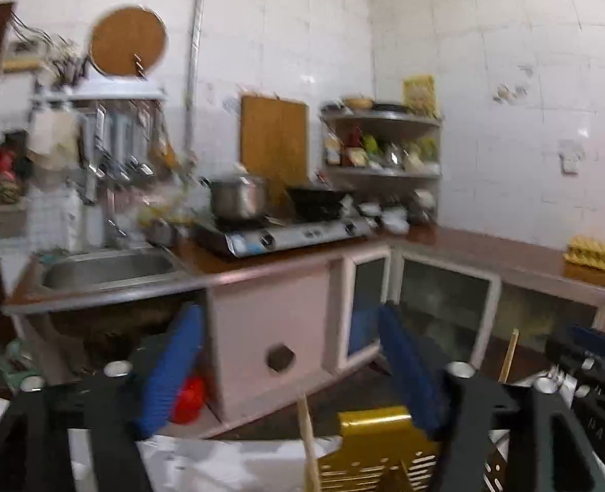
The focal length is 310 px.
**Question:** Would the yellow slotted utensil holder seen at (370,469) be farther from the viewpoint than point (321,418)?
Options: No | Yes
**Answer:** No

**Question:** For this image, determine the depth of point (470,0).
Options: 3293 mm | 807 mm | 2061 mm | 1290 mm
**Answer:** 1290 mm

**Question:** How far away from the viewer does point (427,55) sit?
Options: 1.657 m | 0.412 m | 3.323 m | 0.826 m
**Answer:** 1.657 m

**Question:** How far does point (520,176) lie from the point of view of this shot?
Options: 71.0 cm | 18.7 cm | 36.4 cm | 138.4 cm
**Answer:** 138.4 cm

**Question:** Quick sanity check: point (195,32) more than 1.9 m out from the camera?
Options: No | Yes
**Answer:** No

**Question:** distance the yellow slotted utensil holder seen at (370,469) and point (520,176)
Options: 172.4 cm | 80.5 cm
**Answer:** 172.4 cm

